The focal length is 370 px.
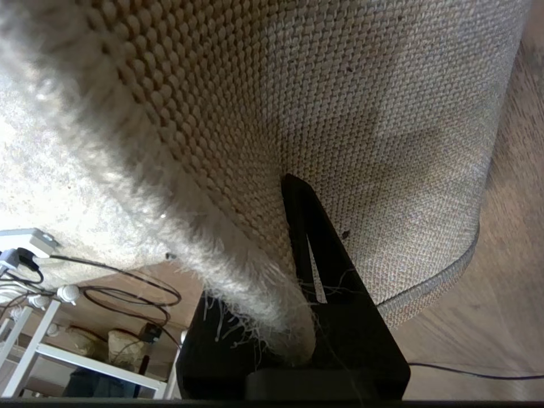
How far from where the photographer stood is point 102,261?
926 millimetres

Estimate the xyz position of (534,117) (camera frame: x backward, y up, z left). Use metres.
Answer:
(-0.297, 0.066, -0.199)

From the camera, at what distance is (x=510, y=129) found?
1.023ft

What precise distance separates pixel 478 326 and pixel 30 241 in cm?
98.9

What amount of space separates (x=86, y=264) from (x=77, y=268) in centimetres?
7.5

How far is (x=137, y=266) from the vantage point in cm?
90.8

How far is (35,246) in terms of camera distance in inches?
33.99

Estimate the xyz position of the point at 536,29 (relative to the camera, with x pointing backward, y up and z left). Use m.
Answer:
(-0.242, 0.108, -0.163)

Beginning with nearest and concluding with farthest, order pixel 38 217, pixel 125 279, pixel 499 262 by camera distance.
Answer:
pixel 499 262, pixel 38 217, pixel 125 279

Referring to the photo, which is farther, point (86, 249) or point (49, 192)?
point (86, 249)

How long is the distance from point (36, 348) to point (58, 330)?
102.2cm

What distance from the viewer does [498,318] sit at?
0.65 metres

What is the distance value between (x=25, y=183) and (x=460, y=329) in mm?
891

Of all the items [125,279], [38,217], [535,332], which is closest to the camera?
[535,332]

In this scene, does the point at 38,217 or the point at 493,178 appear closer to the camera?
the point at 493,178

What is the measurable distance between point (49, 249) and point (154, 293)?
1.064 ft

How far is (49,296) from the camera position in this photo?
1.42 m

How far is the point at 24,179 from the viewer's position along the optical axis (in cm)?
66.9

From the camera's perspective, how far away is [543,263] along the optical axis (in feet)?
1.61

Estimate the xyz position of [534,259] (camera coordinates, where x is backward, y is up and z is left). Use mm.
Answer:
(-483, -69, -324)

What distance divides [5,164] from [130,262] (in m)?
0.35

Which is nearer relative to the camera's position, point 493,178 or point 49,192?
point 493,178

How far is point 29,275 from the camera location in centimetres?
100.9
